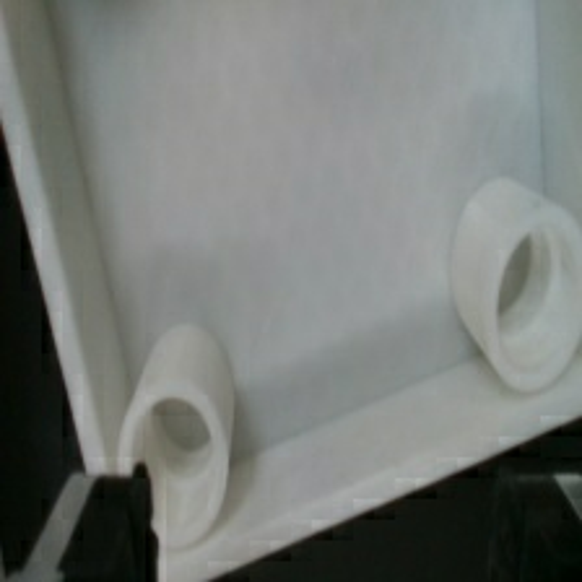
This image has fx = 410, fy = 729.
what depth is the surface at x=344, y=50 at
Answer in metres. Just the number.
0.135
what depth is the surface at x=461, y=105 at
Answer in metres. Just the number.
0.141
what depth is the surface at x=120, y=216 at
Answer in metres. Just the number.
0.139
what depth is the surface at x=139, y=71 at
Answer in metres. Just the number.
0.132
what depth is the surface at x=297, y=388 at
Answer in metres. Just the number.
0.153
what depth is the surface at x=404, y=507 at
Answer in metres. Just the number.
0.166
